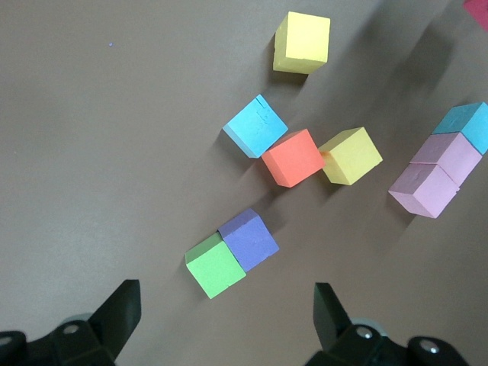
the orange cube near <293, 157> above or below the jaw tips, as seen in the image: Above
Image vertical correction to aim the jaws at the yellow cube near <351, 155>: Up
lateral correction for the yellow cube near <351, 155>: 16.0 cm to the right
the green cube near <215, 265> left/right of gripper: Left
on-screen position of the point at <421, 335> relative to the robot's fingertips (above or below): Below
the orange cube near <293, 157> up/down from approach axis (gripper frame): 8.0 cm up
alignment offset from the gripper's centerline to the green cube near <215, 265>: 3.2 cm to the left / 6.5 cm down
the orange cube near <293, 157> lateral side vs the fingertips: Right
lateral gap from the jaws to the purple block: 1.5 cm to the right
